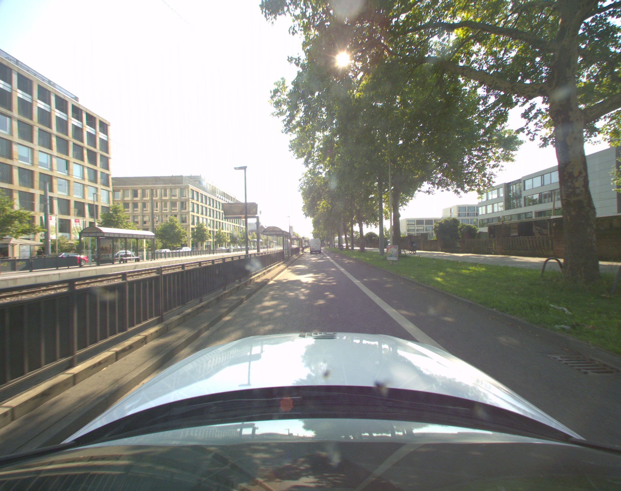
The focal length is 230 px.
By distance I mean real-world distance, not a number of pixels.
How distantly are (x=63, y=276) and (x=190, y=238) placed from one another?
58420mm

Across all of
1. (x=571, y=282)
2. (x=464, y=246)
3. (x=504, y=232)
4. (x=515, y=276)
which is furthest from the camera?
(x=464, y=246)

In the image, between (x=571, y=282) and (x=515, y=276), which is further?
(x=515, y=276)

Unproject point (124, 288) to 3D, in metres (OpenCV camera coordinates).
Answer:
(-5.65, 1.29, 6.91)

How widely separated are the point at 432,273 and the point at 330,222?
51.1 m

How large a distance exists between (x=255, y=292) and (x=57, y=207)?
56.8m

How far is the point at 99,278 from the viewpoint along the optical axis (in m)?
13.5

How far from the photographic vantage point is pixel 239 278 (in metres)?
8.20

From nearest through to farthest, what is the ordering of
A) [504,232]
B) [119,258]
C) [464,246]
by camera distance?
1. [504,232]
2. [119,258]
3. [464,246]

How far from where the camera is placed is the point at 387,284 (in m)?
8.37

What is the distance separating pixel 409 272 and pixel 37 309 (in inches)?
459

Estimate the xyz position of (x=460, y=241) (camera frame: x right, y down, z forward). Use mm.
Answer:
(15487, -269, 24750)

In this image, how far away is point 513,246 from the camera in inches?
713

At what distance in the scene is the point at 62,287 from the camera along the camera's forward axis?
1010 cm

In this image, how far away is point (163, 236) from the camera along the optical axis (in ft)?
152

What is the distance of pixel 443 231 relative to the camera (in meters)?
27.7

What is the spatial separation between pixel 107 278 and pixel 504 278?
17.8 metres

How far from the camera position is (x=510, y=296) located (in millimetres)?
5617

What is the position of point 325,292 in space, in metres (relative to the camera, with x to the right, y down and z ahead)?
(0.36, 1.53, 7.46)

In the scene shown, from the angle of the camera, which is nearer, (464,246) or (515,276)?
(515,276)

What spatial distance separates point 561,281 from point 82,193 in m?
68.2

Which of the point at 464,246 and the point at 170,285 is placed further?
the point at 464,246

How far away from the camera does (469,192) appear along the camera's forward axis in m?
18.2
